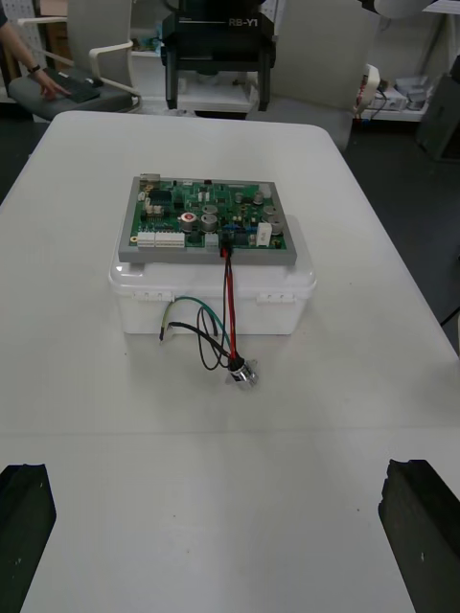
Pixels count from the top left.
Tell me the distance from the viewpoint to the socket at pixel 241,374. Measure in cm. Approximately 45.6 cm.
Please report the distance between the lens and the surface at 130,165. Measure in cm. It's about 82.6 cm away.
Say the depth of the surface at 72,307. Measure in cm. Depth: 53.0 cm.
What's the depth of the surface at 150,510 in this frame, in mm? 360 mm from the camera.
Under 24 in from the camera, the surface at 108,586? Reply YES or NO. YES
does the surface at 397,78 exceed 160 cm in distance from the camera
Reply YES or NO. YES
